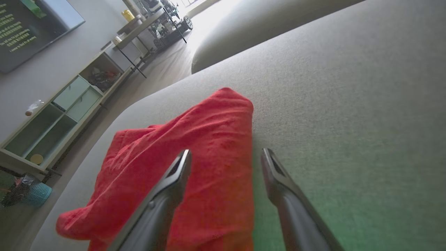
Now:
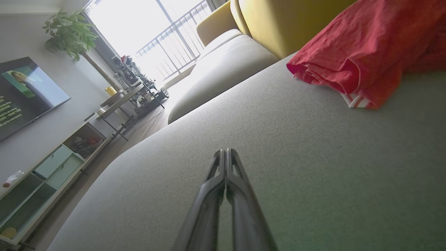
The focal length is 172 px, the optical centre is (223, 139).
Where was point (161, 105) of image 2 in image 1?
[183, 38]
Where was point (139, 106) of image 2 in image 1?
[159, 37]
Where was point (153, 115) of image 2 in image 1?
[174, 51]
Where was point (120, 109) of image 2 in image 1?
[137, 39]
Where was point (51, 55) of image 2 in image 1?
out of view
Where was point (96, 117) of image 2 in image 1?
[112, 47]
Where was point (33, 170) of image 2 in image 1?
[52, 100]
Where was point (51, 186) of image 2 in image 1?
[72, 119]
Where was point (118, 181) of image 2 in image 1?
hidden
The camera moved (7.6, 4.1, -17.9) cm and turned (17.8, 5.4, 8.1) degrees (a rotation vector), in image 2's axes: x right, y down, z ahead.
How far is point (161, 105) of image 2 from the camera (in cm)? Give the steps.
Same point in image 1: (183, 38)
Lens distortion: small
Corrected for the turn = (183, 38) rotated by (-17.8, -5.4, -8.1) degrees = (162, 105)
Shift in x = 162 - 161 = 1 px, too small to triangulate
Depth by eye ≈ 289.0 cm
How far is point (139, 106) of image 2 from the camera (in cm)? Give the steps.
Same point in image 1: (159, 37)
Lens distortion: small
Corrected for the turn = (159, 37) rotated by (-17.8, -5.4, -8.1) degrees = (139, 107)
Shift in y = 107 - 106 = 1 px, too small to triangulate
Depth by eye ≈ 315.7 cm
